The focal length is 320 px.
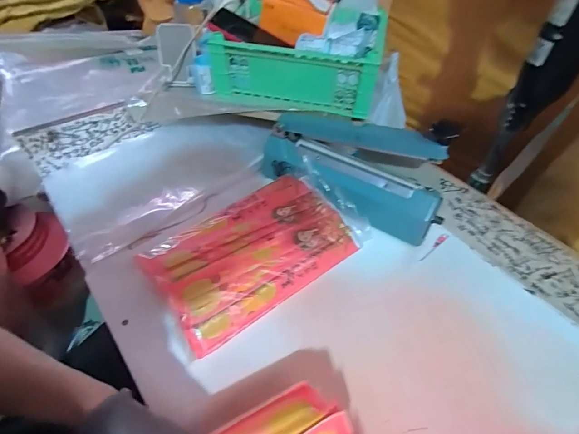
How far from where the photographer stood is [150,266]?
1.392ft

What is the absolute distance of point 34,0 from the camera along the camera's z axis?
124.8 centimetres

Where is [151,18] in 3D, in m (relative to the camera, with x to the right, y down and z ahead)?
(-0.610, -0.874, 1.397)

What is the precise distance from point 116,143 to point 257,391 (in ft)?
1.726

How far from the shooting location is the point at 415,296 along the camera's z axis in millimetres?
480

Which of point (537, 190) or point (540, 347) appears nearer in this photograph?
point (540, 347)

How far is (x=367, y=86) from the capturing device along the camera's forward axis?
1.704 ft

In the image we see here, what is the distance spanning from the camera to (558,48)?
1.392ft

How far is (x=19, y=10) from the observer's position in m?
1.255

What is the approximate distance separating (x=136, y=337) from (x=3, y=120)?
0.850 metres

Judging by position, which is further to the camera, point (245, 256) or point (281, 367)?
point (245, 256)

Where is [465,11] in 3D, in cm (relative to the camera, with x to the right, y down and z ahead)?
(40.1, -46.8, 72.0)

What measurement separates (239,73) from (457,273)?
50.0cm

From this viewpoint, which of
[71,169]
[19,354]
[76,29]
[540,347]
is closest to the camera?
[19,354]

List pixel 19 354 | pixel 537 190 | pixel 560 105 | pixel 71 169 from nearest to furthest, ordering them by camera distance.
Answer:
pixel 19 354
pixel 537 190
pixel 71 169
pixel 560 105

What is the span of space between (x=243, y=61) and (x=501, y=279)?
1.813 feet

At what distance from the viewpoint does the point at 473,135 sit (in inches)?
30.71

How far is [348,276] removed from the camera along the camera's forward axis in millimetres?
487

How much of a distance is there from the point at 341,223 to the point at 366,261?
72 millimetres

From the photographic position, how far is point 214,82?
1.916 ft

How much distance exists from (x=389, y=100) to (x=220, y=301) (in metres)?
0.601

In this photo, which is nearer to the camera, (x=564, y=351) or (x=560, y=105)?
(x=564, y=351)

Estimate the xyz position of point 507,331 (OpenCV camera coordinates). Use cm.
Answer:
(30.8, 16.2, 44.7)
